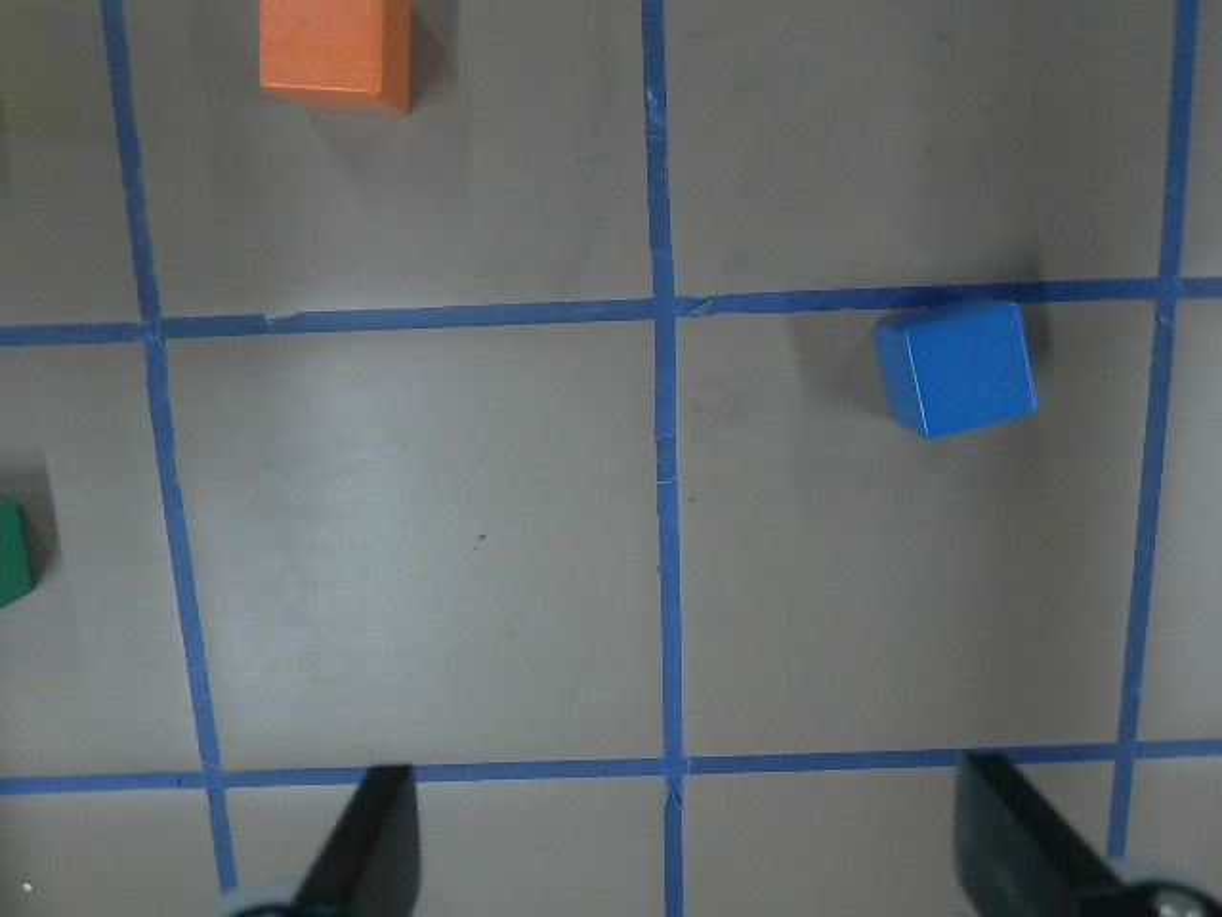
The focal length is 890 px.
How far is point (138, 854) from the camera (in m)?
0.482
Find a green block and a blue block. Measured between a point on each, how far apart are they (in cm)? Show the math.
Green block: pixel (14, 562), depth ≈ 43.6 cm
Blue block: pixel (957, 367), depth ≈ 37.2 cm
Difference across the image ≈ 44.8 cm
Depth difference = 43.6 − 37.2 = 6.4 cm
Distance = √(difference across the image² + depth difference²) = √(44.8² + 6.4²) = 45.3 cm
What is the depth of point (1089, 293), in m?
0.415
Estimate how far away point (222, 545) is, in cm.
44.5
